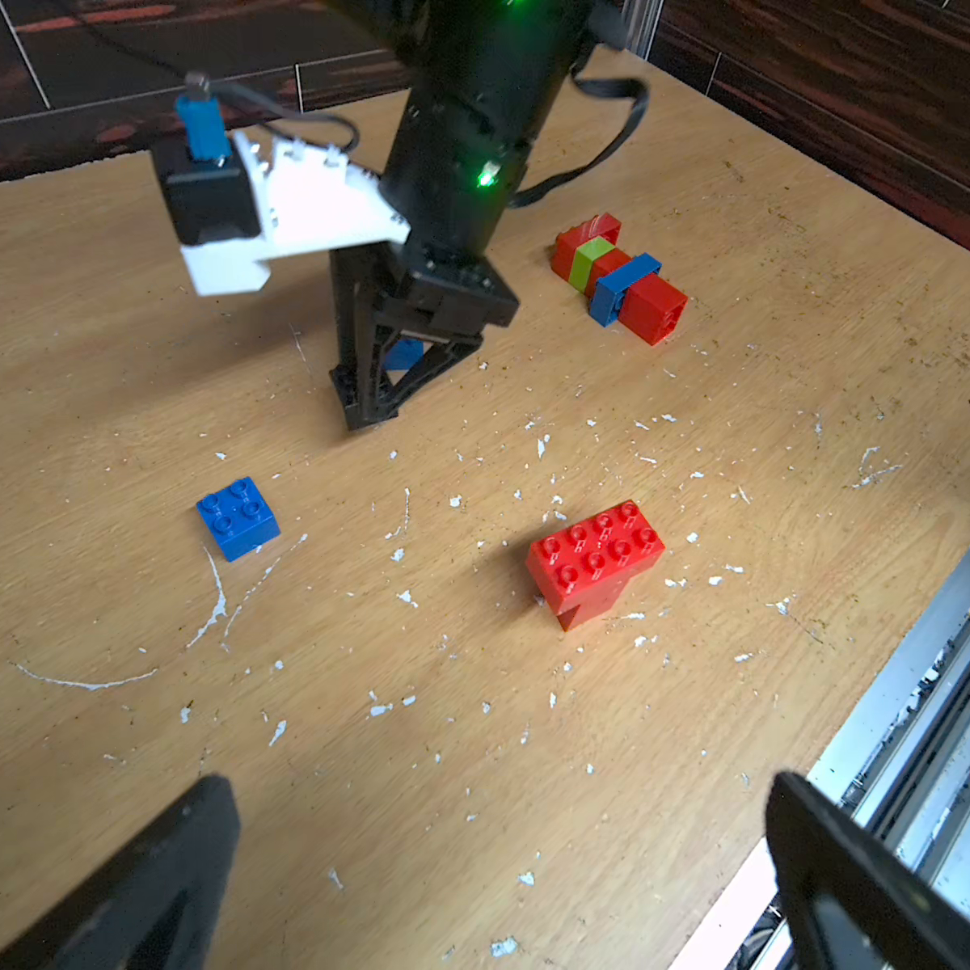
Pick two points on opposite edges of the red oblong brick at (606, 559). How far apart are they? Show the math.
True size ≈ 6.6 cm
Opposite edges: (541, 592), (657, 534)
Size in pixels = sqrt((657 - 541)^2 + (592 - 534)^2) = 130 px
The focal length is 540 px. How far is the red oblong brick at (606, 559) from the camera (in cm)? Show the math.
Depth = focal length * true size / size in pixels = 540 * 6.6 / 130 = 27.4 cm
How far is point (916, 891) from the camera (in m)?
0.07
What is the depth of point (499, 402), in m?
0.39
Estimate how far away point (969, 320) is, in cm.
51.8
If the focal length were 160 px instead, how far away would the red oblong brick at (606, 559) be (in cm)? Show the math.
Depth = focal length * true size / size in pixels = 160 * 6.6 / 130 = 8.1 cm
